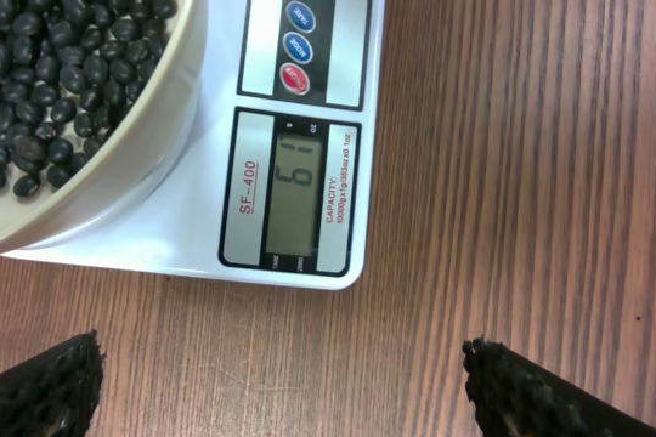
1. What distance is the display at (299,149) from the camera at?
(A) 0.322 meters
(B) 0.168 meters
B
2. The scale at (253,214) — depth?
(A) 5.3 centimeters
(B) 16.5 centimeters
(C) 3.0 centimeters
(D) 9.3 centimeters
B
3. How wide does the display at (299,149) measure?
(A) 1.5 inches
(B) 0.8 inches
B
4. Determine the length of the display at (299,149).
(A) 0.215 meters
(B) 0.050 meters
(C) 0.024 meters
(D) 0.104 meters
B
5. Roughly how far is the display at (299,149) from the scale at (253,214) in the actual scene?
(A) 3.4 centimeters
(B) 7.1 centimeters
A
